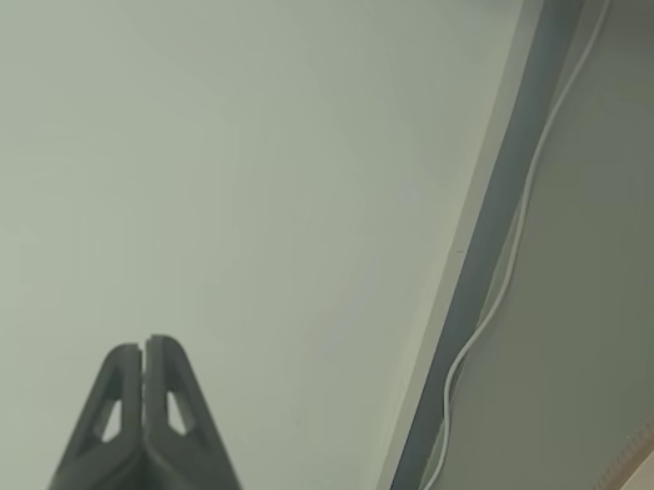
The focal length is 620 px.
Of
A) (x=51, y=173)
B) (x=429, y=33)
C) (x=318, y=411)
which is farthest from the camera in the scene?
(x=318, y=411)

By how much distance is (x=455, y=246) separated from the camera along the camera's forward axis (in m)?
0.824

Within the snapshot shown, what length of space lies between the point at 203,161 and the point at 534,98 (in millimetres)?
365

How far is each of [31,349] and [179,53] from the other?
0.381 m

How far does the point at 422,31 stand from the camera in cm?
69.9

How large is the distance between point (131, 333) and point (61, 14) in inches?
14.31

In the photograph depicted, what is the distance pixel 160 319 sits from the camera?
0.722 meters

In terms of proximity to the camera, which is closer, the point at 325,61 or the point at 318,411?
the point at 325,61

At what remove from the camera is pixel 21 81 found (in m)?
0.557

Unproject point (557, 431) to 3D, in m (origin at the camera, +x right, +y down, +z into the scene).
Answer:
(0.242, 0.205, 0.750)

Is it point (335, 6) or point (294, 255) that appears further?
point (294, 255)

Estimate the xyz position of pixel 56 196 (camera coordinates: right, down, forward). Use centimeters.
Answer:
(-28.2, -5.6, 61.5)

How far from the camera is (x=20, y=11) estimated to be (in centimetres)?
53.3

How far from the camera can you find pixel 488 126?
773 mm

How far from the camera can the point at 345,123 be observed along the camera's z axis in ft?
2.324

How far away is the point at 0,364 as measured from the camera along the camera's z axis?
0.669 m

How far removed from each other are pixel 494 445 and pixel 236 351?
0.342m

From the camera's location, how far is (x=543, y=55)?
0.751 meters

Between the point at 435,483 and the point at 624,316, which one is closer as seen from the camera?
the point at 624,316

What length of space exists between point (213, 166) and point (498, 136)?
1.047ft

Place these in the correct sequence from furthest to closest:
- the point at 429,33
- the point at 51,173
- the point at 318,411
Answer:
the point at 318,411, the point at 429,33, the point at 51,173

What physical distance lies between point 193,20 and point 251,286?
30.9 centimetres

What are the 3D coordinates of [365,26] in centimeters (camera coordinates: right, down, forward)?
(3.2, -21.8, 67.3)
